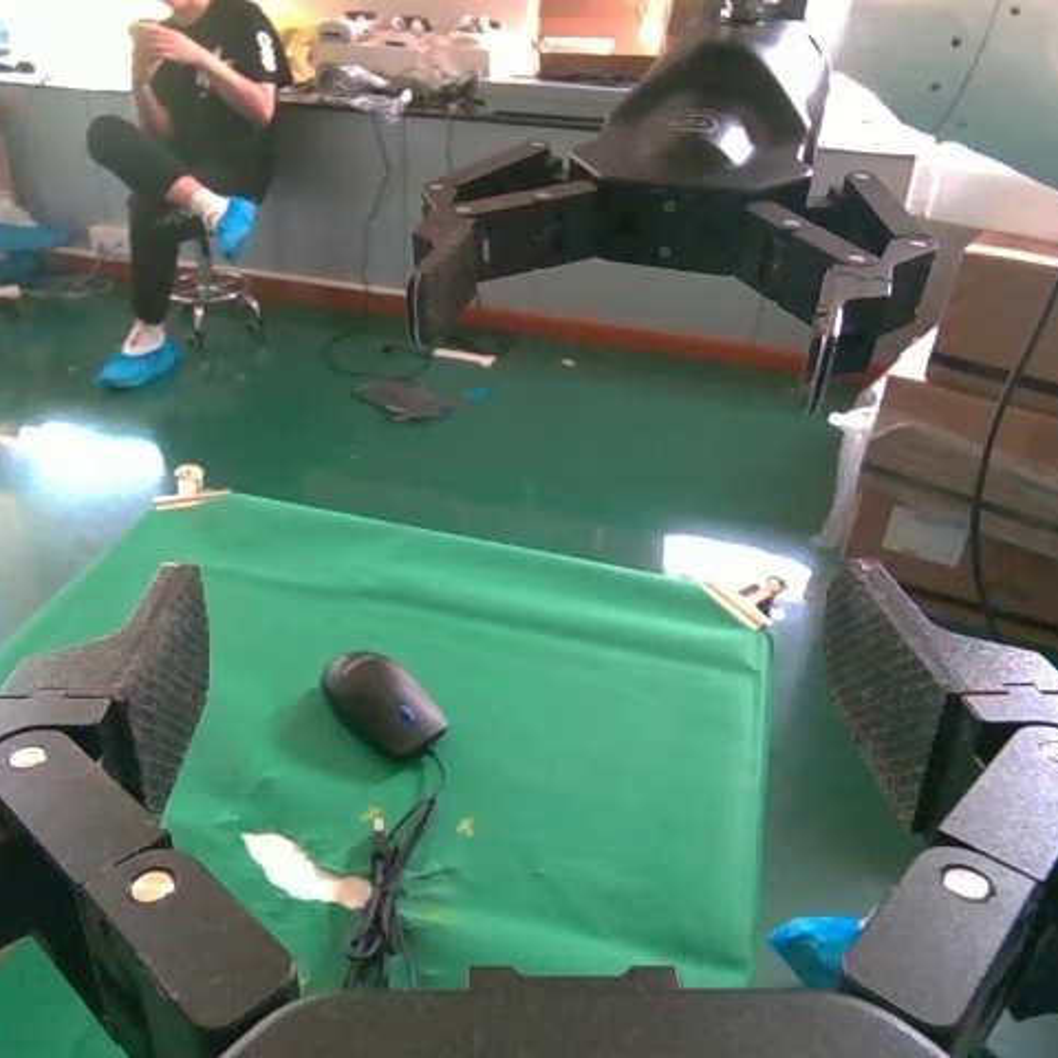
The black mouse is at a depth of 0.68 metres.
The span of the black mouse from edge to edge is 0.06 metres.
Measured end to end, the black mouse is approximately 0.09 metres.
